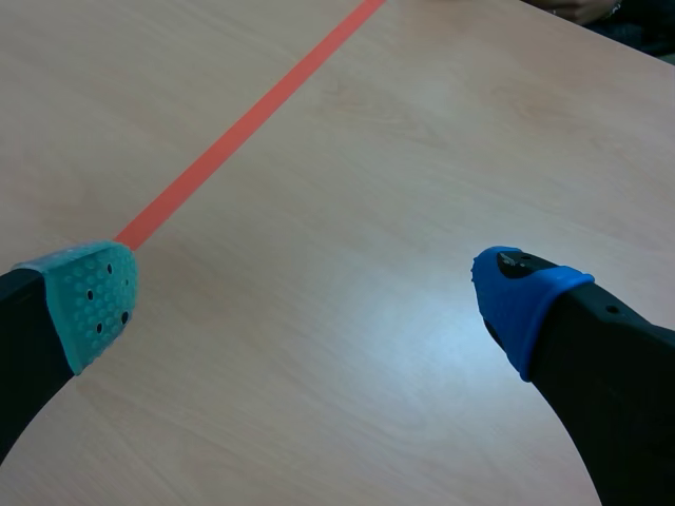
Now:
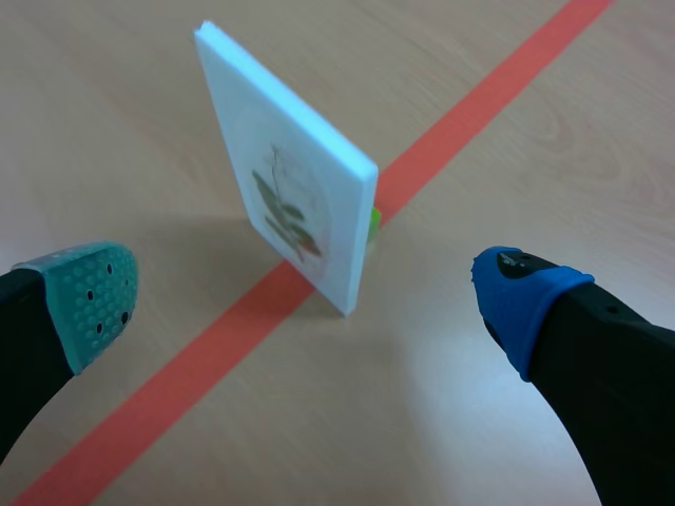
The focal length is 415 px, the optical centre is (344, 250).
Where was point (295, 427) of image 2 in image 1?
[219, 226]
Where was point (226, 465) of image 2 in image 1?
[187, 246]
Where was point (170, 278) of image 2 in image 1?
[140, 174]
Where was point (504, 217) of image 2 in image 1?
[314, 127]
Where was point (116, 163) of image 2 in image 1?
[93, 124]
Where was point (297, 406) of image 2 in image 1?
[219, 218]
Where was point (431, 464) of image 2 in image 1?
[287, 231]
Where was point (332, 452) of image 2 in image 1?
[239, 233]
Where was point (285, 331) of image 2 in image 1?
[207, 189]
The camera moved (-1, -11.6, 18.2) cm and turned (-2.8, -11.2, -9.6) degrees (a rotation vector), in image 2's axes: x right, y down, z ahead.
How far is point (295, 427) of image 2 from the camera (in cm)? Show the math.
Match in image 1: (219, 226)
Lens distortion: small
With the camera's turn undone = (219, 226) rotated by (2.8, 11.2, 9.6) degrees = (310, 194)
Disparity in y = 194 − 427 = -233 px
Pixels from centre = 194 − 250 = -56 px
Depth = (focal length × move down − pixels from centre × move ahead) ÷ disparity = (415 × (-11.6) − (-56) × 18.2) ÷ (-233) = (-4814 − (-1019.2)) ÷ (-233) = -3794.8 ÷ (-233) = 16.3 cm
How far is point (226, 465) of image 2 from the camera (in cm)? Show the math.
Match in image 1: (187, 246)
Lens distortion: small
With the camera's turn undone = (187, 246) rotated by (2.8, 11.2, 9.6) degrees = (278, 208)
Disparity in y = 208 − 465 = -257 px
Pixels from centre = 208 − 250 = -42 px
Depth = (focal length × move down − pixels from centre × move ahead) ÷ disparity = (415 × (-11.6) − (-42) × 18.2) ÷ (-257) = (-4814 − (-764.4)) ÷ (-257) = -4049.6 ÷ (-257) = 15.8 cm
